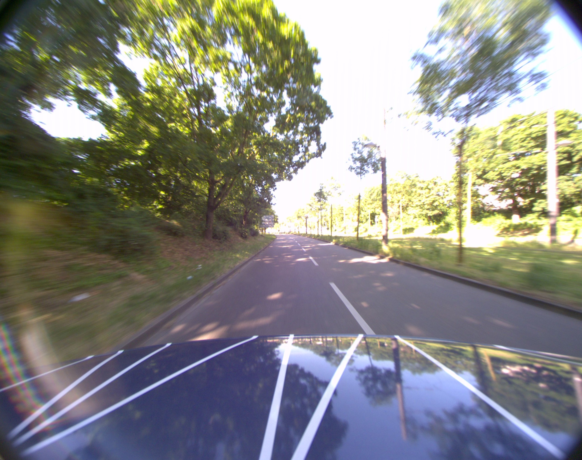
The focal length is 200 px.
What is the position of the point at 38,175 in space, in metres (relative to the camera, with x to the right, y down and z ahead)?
(-5.94, -1.32, 4.78)

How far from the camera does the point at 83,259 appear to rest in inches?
182

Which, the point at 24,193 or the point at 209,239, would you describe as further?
the point at 209,239

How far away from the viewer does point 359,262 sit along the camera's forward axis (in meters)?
9.75

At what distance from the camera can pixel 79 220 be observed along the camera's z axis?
18.0 feet

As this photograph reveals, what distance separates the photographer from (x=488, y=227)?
2624cm

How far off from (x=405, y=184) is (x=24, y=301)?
32116 mm

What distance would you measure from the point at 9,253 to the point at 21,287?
1164 mm

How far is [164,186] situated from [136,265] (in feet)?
32.5

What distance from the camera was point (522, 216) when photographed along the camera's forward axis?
24.1 meters

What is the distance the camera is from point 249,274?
8.06m

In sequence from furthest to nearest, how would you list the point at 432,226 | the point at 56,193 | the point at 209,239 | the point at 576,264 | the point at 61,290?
1. the point at 432,226
2. the point at 209,239
3. the point at 576,264
4. the point at 56,193
5. the point at 61,290

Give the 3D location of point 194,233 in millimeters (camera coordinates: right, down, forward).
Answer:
(-5369, 54, 11277)

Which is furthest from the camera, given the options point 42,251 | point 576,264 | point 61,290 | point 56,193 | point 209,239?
point 209,239

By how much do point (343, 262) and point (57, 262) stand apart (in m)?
9.26

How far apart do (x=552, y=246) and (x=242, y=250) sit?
17770 mm

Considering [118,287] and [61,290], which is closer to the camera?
[61,290]

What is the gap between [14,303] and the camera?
9.97 feet

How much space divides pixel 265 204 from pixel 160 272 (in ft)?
57.3

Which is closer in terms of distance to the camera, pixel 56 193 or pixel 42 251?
pixel 42 251

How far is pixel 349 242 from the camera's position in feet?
56.7

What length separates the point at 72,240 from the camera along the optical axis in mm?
5132

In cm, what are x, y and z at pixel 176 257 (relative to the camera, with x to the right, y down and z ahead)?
(-435, 95, 771)
